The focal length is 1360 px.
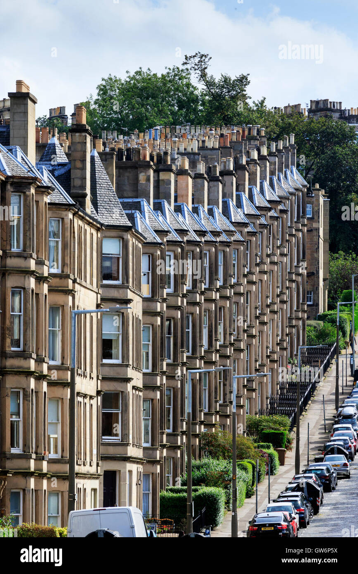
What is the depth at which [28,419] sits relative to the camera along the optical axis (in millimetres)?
43281

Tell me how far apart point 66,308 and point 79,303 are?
5.67 ft

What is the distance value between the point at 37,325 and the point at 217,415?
35.6m

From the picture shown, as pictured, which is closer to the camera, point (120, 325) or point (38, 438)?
point (38, 438)

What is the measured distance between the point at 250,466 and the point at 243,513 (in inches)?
251

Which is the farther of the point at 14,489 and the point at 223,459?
the point at 223,459

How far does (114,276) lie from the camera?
56781 millimetres

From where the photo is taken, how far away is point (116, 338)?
5628 centimetres

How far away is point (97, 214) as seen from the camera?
55.7 metres

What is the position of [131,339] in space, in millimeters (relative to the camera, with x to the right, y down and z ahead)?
(-1999, 2218, 57437)

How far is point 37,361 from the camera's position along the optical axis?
4447 centimetres

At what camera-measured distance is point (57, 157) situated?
2141 inches

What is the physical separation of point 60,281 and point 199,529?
1505cm

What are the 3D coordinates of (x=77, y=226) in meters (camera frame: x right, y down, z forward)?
(-3.72, -2.22, 49.59)

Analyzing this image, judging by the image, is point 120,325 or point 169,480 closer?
point 120,325

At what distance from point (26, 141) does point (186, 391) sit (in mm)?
25451

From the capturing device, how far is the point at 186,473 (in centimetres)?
6806

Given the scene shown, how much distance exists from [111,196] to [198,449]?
841 inches

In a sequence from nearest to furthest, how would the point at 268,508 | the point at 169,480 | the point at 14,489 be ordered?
the point at 14,489, the point at 268,508, the point at 169,480

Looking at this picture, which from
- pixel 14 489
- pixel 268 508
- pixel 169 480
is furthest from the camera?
pixel 169 480

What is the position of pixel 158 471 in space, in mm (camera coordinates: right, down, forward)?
(-942, 8408, 61687)

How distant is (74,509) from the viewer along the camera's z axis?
36093 mm

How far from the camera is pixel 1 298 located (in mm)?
43593
